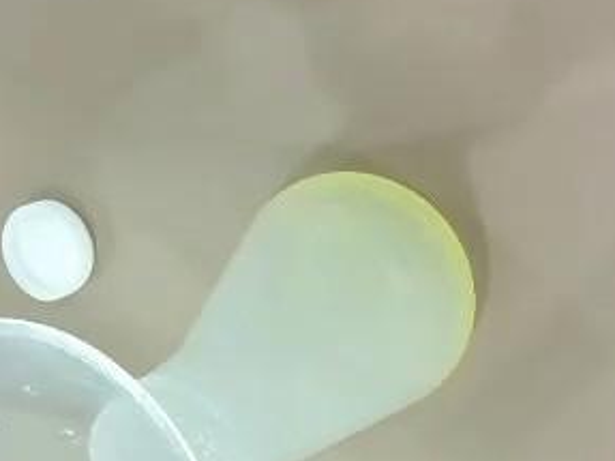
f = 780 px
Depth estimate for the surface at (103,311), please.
It's 399 mm away.
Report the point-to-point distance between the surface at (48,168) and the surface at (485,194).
approx 223 mm
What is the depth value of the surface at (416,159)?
Somewhere near 319 mm.
